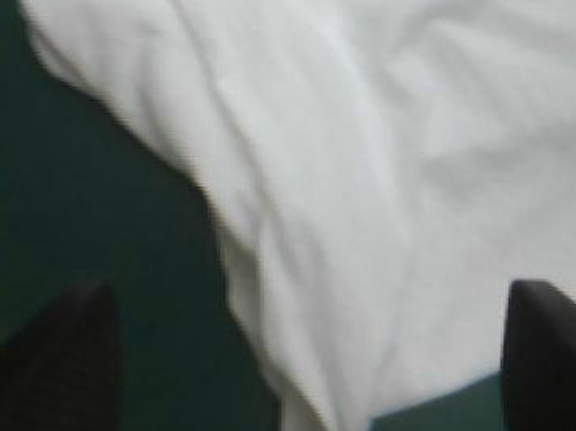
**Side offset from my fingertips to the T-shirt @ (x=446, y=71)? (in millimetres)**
Right 61 mm.

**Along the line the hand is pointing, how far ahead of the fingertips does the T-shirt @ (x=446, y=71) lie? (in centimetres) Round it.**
~24 cm.

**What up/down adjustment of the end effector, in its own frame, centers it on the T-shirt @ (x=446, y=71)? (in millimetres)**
Down 30 mm.

